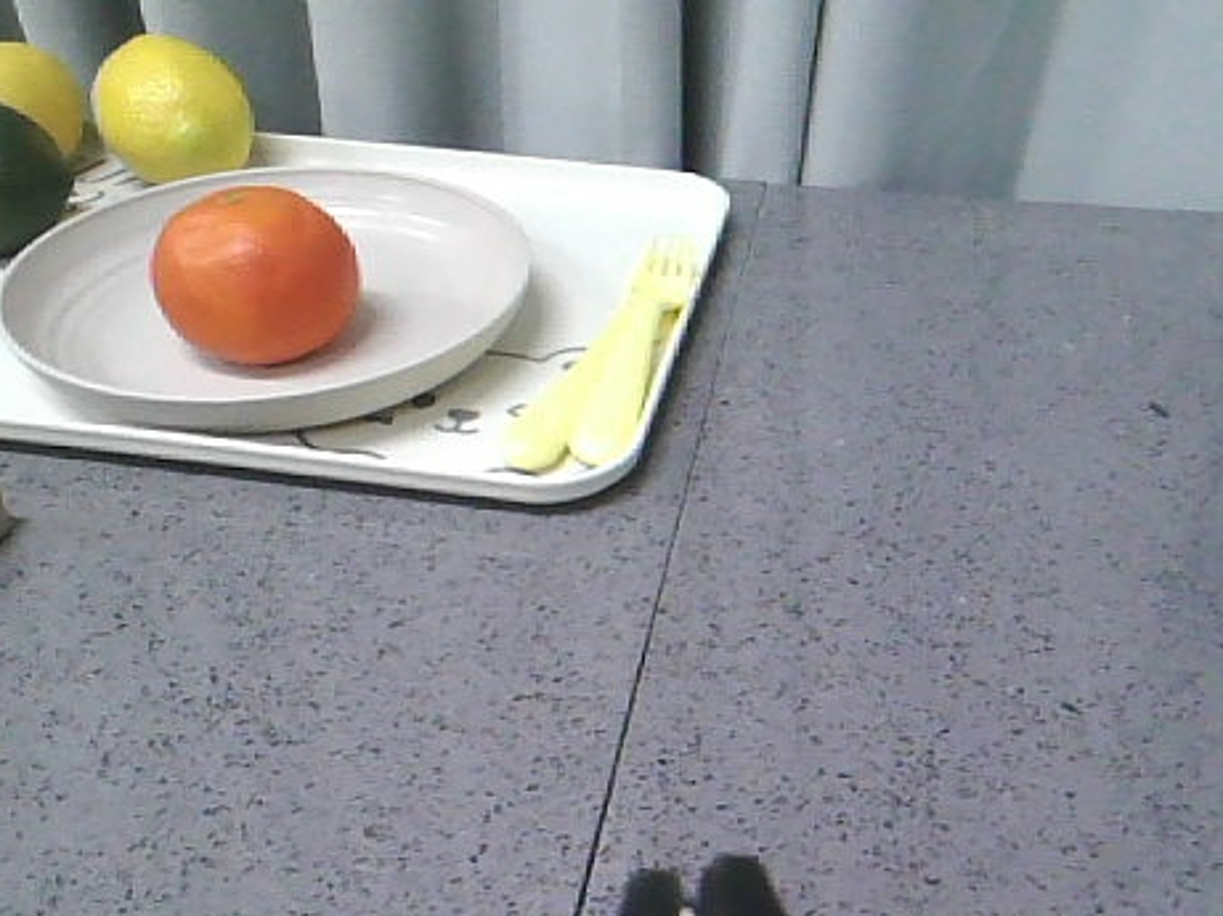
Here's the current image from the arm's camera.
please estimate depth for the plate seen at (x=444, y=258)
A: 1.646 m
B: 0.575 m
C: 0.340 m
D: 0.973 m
B
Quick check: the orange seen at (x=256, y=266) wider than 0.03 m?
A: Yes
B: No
A
